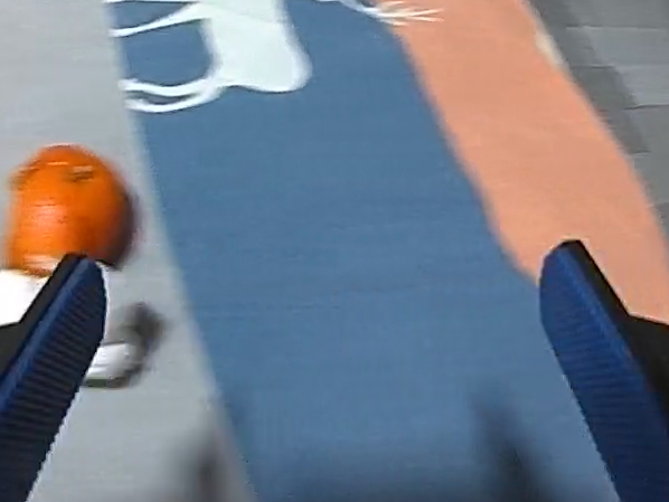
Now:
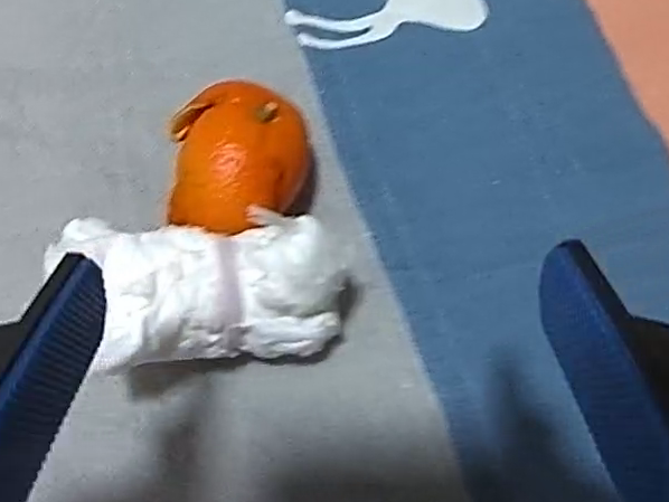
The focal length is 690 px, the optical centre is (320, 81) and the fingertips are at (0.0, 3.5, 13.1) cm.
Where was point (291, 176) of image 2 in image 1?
[102, 228]
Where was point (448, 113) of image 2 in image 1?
[260, 169]
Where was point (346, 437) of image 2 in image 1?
[146, 450]
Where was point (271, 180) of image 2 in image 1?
[80, 232]
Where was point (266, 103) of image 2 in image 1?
[80, 166]
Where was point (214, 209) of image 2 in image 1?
[34, 256]
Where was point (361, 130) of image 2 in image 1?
[178, 186]
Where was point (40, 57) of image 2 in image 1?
out of view
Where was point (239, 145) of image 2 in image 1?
[54, 203]
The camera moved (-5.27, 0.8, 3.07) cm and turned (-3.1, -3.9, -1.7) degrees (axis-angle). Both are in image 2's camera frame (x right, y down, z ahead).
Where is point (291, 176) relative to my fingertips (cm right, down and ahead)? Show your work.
Match in image 1: (102, 228)
Lens distortion: too large to triangulate
Estimated depth ≈ 20.2 cm
Right of the camera = (x - centre x) · depth / focal length = (291 - 320) · 20.2 / 690 = -0.8 cm
Down from the camera = (y - centre y) · depth / focal length = (176 - 81) · 20.2 / 690 = 2.8 cm
From the fingertips = (right, down, depth) - fingertips = (-0.8, 2.8, 20.2) - (0.0, 3.5, 13.1) = (-0.8, -0.7, 7.1) cm
Is that point where the fingertips would close? no
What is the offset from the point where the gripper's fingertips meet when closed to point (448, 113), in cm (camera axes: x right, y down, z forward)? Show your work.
Match in image 1: (260, 169)
Lens distortion: small
With the camera's turn undone = (260, 169) rotated by (3.1, 3.9, 1.7) degrees = (305, 130)
Shift in x = 305 - 448 = -143 px
Pixels from centre = 305 - 320 = -15 px
Depth = (focal length · move right - pixels from centre · move ahead) / shift = (690 · (-5.27) - (-15) · 3.07) / (-143) = (-3636.3 - (-46.05)) / (-143) = -3590.25 / (-143) = 25.1 cm
Right of the camera = (x - centre x) · depth / focal length = (448 - 320) · 25.1 / 690 = 4.7 cm
Down from the camera = (y - centre y) · depth / focal length = (113 - 81) · 25.1 / 690 = 1.2 cm
From the fingertips = (right, down, depth) - fingertips = (4.7, 1.2, 25.1) - (0.0, 3.5, 13.1) = (4.7, -2.3, 12.0) cm
Is that point where the fingertips would close? no
